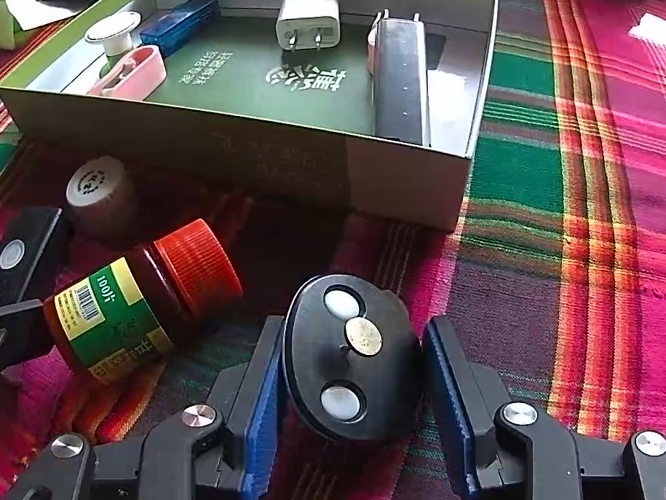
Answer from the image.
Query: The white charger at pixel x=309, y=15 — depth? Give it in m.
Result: 0.215 m
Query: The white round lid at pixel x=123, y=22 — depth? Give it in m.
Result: 0.209 m
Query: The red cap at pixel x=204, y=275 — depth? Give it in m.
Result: 0.120 m
